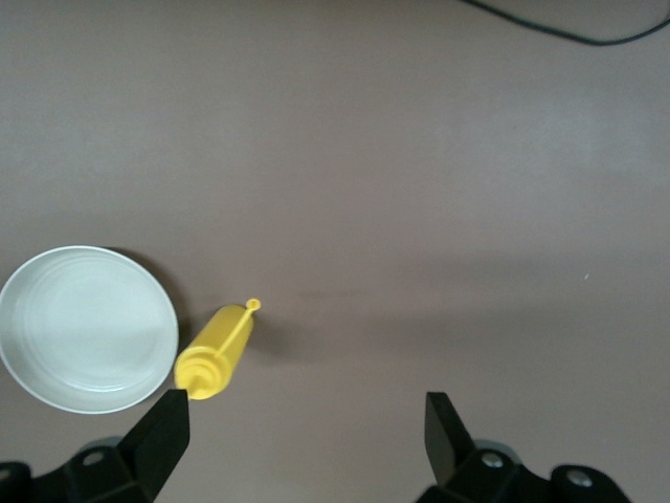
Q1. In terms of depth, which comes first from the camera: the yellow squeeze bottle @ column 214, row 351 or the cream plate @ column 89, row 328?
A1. The yellow squeeze bottle.

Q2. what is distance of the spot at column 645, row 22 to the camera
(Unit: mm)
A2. 457 mm.

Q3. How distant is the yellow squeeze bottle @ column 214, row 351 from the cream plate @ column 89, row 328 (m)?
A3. 0.218 m.

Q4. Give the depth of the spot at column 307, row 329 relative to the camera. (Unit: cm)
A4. 48.9 cm.

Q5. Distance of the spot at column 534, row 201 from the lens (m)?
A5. 0.482 m.

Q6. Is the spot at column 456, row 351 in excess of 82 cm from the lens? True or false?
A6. False.

